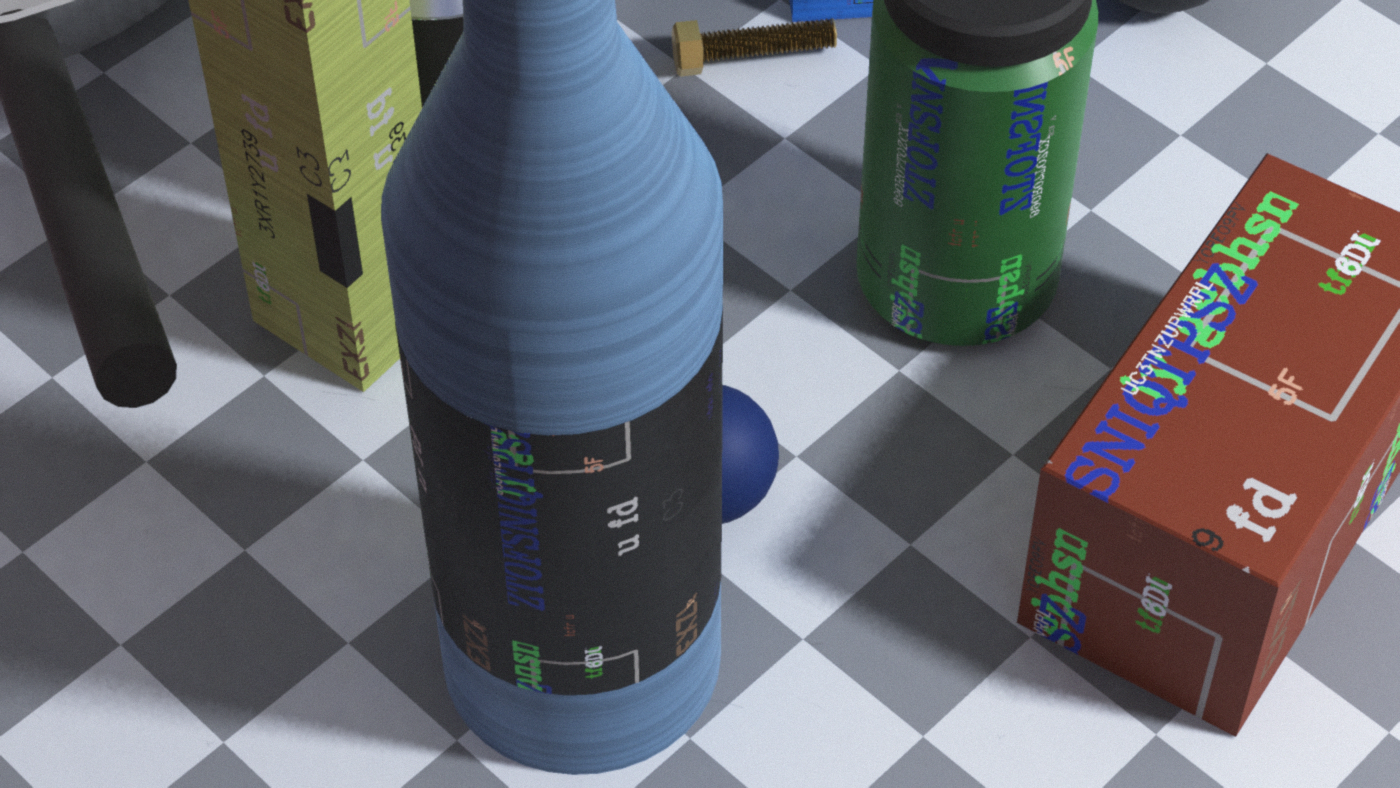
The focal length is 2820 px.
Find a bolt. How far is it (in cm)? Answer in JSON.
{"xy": [746, 42], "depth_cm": 90.2}
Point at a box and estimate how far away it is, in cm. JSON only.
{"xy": [1229, 452], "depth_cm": 72.3}
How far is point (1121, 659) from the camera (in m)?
0.761
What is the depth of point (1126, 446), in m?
0.725
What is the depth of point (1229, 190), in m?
0.877
